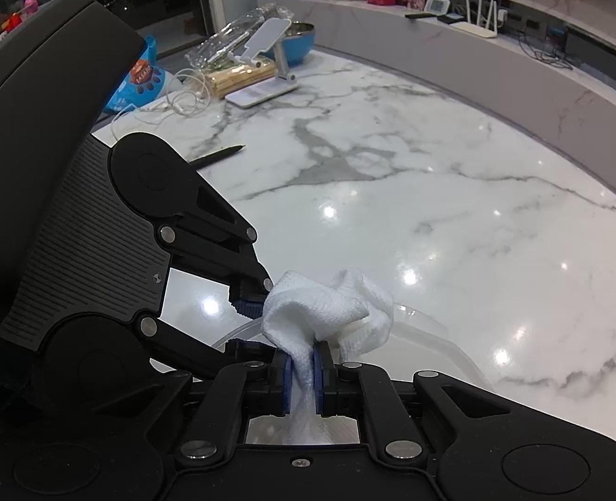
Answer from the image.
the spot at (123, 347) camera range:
4 inches
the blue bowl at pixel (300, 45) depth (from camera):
21 inches
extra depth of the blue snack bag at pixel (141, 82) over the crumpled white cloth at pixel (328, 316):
17 inches
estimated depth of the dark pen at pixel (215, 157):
15 inches
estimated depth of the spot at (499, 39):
42 inches
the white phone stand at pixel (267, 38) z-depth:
17 inches
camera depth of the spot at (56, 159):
2 inches
